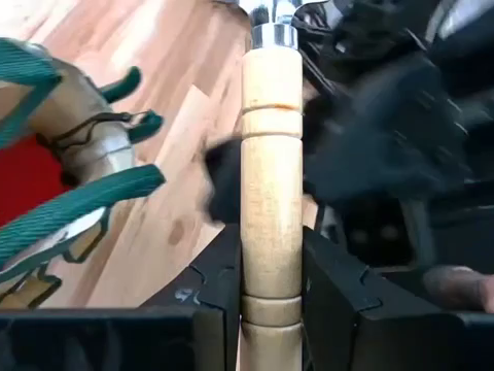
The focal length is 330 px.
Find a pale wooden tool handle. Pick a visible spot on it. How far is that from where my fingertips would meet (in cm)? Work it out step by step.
Where the fingertips would meet: at (266, 246), depth ≈ 11.0 cm
Pale wooden tool handle: at (272, 176), depth ≈ 9.2 cm
Forward = object depth - fingertip depth = 9.2 - 11.0 = -1.8 cm
Right of the fingertips ≈ 0.0 cm
Down from the fingertips ≈ -2.2 cm
Distance = √(forward² + right² + down²) = √((-1.8)² + 0.0² + (-2.2)²) = 2.8 cm
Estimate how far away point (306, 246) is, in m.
0.090
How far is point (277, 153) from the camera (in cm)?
9.3
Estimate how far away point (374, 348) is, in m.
0.056
